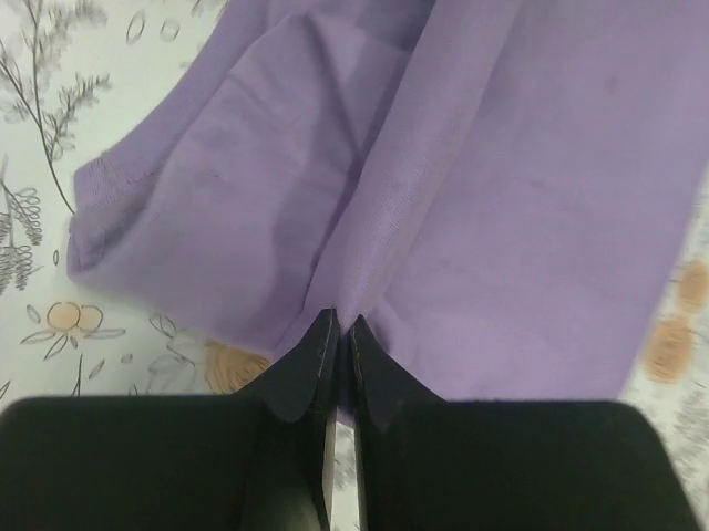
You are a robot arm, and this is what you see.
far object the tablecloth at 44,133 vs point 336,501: Point 336,501
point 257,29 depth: 6.5in
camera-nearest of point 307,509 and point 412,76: Point 307,509
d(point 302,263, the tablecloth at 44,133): 4.0in
